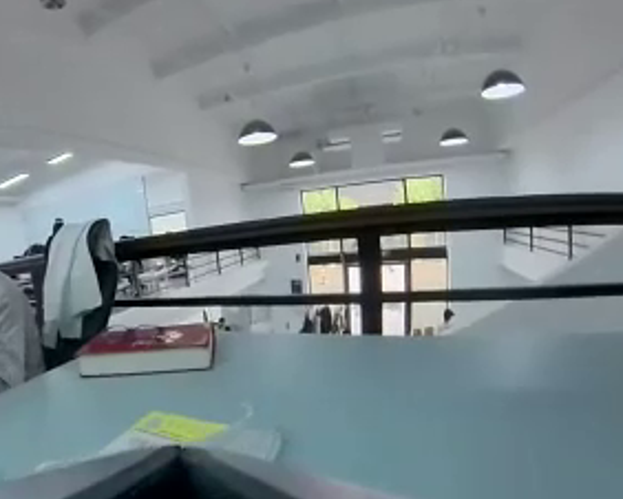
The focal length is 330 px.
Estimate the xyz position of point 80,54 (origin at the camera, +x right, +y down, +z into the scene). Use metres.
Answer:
(-2.529, -2.491, 3.104)

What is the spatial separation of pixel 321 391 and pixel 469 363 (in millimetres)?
271

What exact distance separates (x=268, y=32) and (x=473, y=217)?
436.1 cm

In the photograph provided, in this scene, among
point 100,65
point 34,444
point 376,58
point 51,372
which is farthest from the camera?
point 376,58

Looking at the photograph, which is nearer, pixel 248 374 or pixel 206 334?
pixel 248 374

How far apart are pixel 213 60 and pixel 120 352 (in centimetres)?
491.7

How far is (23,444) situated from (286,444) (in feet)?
1.160

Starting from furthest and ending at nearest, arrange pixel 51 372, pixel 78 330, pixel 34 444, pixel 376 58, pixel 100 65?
pixel 376 58, pixel 100 65, pixel 78 330, pixel 51 372, pixel 34 444

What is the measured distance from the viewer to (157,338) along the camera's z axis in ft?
1.973

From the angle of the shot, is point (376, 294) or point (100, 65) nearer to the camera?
point (376, 294)

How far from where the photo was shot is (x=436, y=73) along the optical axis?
5519 millimetres

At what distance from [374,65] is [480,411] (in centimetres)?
555.3

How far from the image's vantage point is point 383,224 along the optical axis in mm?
875

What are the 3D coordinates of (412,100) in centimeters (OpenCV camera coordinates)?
(185.1, -259.0, 598.4)

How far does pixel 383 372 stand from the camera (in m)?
0.555

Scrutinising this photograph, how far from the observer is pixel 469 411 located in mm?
423

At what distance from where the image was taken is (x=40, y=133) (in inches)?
102.32

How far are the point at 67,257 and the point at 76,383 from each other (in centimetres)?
55.5

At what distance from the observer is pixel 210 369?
0.570 meters

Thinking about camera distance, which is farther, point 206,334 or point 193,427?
point 206,334

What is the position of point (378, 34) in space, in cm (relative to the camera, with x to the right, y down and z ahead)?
(109.6, -299.3, 457.1)

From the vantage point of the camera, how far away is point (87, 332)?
2.661ft

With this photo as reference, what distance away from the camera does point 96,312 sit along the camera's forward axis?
805 mm
